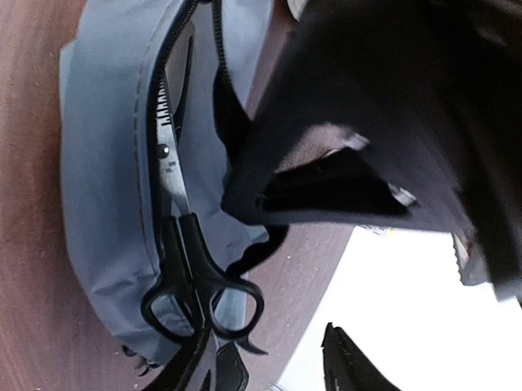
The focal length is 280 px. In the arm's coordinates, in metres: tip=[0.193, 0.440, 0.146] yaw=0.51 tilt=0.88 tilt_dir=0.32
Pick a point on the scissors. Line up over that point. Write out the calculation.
Scissors: pixel (191, 278)
Where the gripper would land: (114, 211)
Error right in the image ≈ -0.004 m
Error up in the image ≈ 0.015 m (measured parallel to the ground, though from here the point appears below the landing spot)
Image right, in the arm's axes = (cos(yaw), sin(yaw)) = (cos(0.51), sin(0.51)) = (0.873, 0.488)
Image up, in the arm's axes = (-sin(yaw), cos(yaw)) = (-0.488, 0.873)
Move = error right × image right + error up × image up = -0.004 × (0.873, 0.488) + 0.015 × (-0.488, 0.873) = (-0.011, 0.011) m
New position = tip + move = (0.193, 0.440) + (-0.011, 0.011) = (0.182, 0.451) m
Distance to move = √((-0.011)² + 0.011²) = 0.016 m
Lined up before moving (within 0.02 m)? 0.016 < 0.02, so yes
